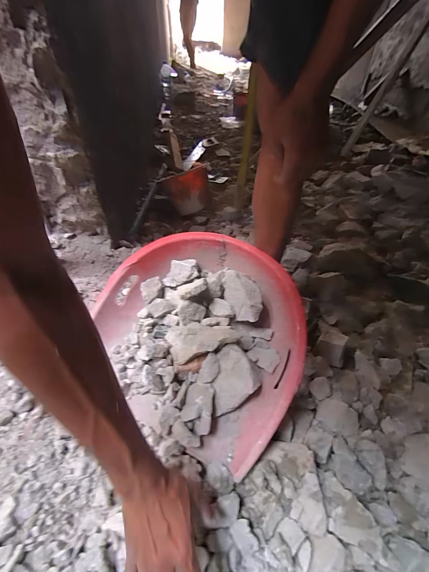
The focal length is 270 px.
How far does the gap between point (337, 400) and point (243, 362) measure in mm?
235

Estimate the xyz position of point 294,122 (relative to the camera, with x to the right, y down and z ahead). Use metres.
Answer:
(0.115, -0.234, 0.385)

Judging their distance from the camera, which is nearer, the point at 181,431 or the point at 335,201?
the point at 181,431

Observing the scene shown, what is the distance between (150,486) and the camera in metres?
0.297

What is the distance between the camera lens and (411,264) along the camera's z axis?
0.985 meters

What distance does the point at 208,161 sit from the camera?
1.665 m

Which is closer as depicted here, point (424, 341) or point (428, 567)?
point (428, 567)

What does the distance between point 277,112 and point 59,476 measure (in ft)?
2.096

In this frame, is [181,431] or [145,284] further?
[145,284]

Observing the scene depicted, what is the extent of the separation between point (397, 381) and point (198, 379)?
0.517 m

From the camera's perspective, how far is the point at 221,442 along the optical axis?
1.598 feet

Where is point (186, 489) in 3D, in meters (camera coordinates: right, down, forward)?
(-0.034, 0.244, 0.323)

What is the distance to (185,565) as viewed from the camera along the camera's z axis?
0.963ft

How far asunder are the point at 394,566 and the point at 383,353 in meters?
0.448

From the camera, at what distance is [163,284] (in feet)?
2.144

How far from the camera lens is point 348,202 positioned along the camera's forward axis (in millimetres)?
1292

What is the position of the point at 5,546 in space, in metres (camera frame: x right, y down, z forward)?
(-0.264, 0.329, 0.341)

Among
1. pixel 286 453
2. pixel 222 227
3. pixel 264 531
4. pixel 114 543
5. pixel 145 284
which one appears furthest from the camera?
pixel 222 227

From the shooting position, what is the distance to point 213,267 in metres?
0.696

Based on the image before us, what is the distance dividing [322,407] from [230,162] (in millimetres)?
1467

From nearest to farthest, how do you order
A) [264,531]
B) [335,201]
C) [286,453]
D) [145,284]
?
[264,531]
[286,453]
[145,284]
[335,201]

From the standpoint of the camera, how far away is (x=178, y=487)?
319 mm

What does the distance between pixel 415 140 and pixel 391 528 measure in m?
2.372
